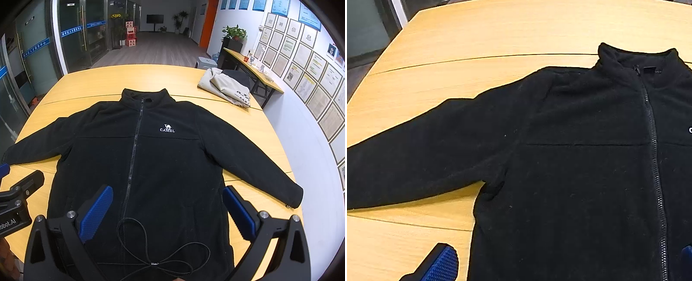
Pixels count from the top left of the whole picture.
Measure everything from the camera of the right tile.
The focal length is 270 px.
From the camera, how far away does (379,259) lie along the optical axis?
1.150 ft

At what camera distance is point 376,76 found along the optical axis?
0.675 metres

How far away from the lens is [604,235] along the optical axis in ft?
1.034

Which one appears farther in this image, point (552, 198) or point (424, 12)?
point (424, 12)

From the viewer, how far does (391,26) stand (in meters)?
2.036

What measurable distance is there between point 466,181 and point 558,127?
0.170 m

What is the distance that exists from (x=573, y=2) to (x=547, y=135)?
1.867 feet

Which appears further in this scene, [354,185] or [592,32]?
[592,32]

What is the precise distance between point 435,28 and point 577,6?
45.4 cm

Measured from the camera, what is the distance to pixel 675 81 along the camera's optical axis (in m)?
0.461

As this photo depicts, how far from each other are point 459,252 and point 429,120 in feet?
0.830

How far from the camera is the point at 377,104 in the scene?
0.587 metres

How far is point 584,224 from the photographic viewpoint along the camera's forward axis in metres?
0.331

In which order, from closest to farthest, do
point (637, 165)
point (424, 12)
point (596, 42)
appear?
point (637, 165)
point (596, 42)
point (424, 12)

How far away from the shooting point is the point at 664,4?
734 mm

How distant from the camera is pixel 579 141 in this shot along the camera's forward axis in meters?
0.409

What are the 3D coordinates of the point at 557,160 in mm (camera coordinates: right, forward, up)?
(56, 395, -30)

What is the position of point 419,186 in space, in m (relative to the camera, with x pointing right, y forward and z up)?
(-0.165, 0.406, -0.068)

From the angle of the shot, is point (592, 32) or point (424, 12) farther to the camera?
point (424, 12)

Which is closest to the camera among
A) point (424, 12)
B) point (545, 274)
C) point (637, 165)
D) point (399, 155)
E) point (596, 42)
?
point (545, 274)

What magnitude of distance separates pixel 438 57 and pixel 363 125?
10.02 inches

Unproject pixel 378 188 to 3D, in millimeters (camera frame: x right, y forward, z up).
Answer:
(-257, 422, -76)

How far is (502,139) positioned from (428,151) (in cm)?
13.2
